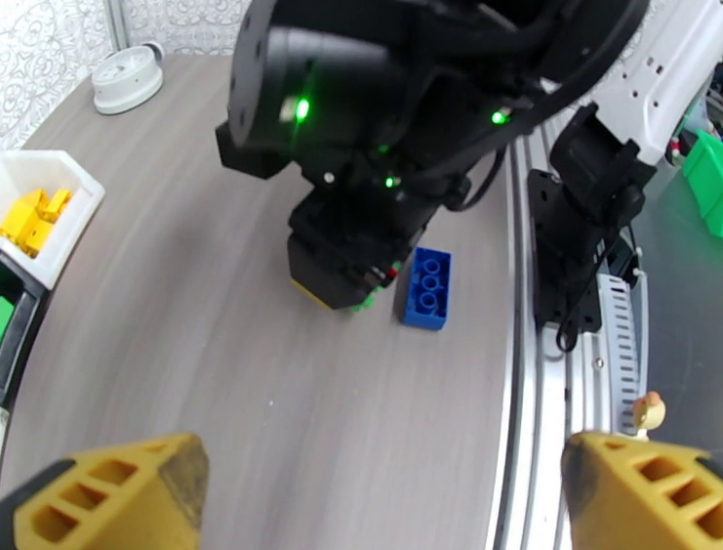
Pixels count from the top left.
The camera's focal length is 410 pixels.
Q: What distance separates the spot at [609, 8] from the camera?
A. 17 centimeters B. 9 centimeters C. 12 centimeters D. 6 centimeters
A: B
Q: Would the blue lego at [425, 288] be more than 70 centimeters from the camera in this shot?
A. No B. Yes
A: A
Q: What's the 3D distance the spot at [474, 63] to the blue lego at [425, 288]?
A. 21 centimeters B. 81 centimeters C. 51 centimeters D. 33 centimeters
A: A
